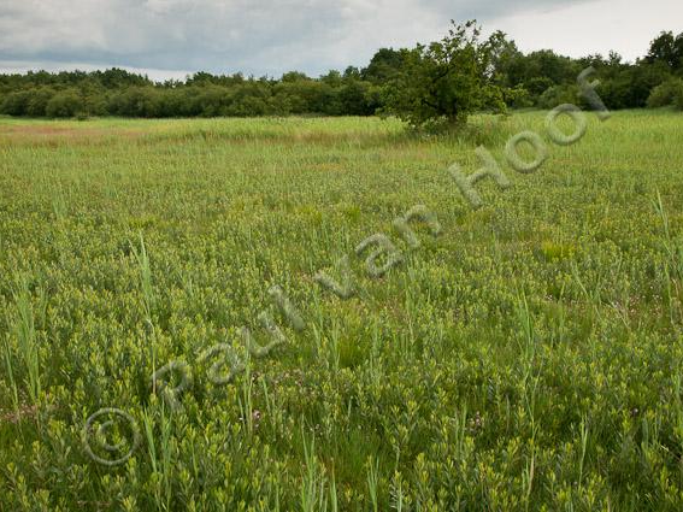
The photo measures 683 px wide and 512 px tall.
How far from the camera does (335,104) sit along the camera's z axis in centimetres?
7594

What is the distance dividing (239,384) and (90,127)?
41.6m

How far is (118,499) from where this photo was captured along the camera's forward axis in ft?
6.79

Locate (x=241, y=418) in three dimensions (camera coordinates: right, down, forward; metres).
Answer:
(-0.50, 0.82, 2.64)

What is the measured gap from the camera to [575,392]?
2.76 meters

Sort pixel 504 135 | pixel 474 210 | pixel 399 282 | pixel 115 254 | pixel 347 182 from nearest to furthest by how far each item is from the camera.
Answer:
pixel 399 282 < pixel 115 254 < pixel 474 210 < pixel 347 182 < pixel 504 135

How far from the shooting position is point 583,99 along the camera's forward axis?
4568 cm

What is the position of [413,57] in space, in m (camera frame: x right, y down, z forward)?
(2.86, -7.86, 20.69)

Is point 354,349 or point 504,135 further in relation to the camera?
point 504,135

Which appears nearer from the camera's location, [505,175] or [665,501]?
[665,501]

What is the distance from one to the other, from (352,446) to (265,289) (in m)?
2.44

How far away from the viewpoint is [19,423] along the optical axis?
2649 millimetres

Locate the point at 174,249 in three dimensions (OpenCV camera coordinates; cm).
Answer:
(-189, -7, 589)

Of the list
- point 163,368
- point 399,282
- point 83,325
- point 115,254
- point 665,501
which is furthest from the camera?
point 115,254

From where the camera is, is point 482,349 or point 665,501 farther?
point 482,349

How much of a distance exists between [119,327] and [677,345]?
3.82 meters

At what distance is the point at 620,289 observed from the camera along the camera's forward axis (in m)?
4.41

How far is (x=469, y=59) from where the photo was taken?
20.3 metres

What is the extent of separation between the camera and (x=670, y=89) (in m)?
46.7

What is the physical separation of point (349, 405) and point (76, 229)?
5833mm

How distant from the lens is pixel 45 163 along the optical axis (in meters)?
15.9

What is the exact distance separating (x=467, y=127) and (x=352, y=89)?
59.2m

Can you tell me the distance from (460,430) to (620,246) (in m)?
4.21
